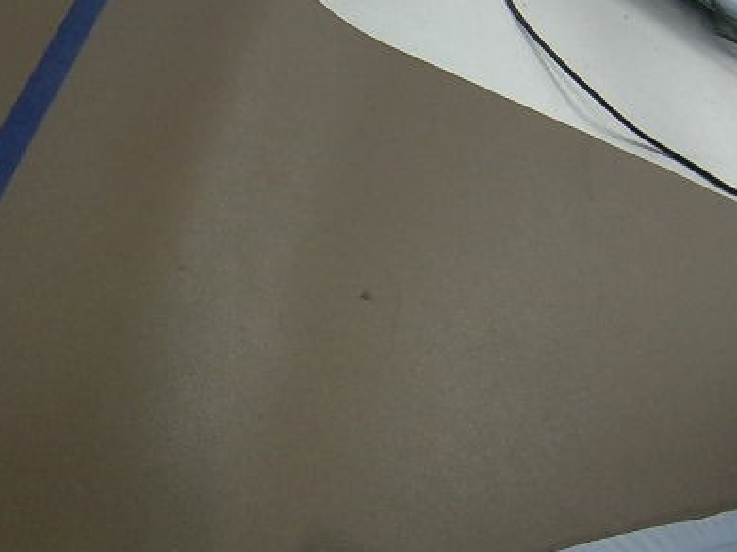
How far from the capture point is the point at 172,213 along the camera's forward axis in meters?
0.269

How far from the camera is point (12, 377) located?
22.5cm

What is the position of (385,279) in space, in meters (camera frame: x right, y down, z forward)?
(0.006, 0.001, 0.290)

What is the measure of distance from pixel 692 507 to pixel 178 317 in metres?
0.179

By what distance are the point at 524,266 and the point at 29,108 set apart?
0.577ft

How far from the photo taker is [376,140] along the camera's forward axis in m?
0.319

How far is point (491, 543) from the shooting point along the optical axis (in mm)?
258

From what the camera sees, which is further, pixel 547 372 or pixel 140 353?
pixel 547 372

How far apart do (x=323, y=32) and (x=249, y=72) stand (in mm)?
40

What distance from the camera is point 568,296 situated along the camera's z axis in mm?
318

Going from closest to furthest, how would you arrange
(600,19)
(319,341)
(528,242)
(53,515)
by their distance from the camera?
(53,515)
(319,341)
(528,242)
(600,19)

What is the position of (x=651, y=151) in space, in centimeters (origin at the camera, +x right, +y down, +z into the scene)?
(17.3, -7.7, 54.9)

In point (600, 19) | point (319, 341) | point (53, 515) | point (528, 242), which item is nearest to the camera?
point (53, 515)

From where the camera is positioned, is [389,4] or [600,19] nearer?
[389,4]

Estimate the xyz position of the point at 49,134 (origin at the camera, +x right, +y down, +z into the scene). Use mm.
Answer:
(-98, -44, 266)

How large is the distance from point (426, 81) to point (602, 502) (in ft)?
0.553

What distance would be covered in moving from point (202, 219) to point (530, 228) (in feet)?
0.409

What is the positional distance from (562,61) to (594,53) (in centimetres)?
3.3

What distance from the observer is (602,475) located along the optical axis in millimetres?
286

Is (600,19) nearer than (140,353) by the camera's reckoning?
No

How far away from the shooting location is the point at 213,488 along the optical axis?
233 millimetres

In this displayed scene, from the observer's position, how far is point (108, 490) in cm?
22.2

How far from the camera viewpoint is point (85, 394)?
0.758ft
